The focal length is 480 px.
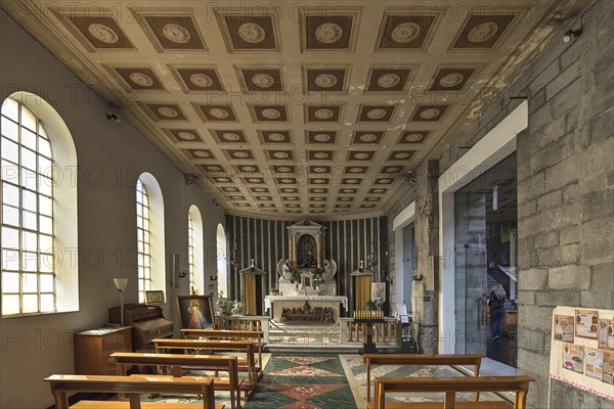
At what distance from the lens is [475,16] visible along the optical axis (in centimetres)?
493

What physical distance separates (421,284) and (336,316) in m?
6.84

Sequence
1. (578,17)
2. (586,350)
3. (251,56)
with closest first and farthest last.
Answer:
(586,350) < (578,17) < (251,56)

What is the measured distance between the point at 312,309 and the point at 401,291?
323cm

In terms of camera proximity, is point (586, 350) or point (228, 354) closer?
point (586, 350)

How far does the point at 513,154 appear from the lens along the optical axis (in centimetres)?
715

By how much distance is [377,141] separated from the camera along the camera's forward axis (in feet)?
30.9

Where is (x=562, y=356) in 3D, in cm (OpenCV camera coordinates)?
(229, 136, 429)

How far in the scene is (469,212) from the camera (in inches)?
370

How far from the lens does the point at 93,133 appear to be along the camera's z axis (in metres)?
7.09

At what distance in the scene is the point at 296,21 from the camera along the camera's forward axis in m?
5.00

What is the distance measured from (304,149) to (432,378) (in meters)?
6.79

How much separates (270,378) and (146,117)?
16.2 feet

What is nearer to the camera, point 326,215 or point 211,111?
point 211,111

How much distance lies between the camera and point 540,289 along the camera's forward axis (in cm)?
547

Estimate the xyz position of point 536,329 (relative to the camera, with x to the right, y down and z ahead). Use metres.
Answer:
(2.67, 1.46, 5.55)

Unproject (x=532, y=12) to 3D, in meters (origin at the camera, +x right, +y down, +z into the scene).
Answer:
(2.27, -1.93, 4.80)

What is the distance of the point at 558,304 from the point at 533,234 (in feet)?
3.09

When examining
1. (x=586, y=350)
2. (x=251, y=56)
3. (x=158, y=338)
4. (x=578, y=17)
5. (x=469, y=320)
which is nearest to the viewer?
(x=586, y=350)

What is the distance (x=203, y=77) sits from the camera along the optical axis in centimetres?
644

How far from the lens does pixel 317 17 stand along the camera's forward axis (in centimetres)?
496

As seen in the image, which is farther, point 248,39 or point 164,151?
point 164,151

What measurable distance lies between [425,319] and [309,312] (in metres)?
7.41
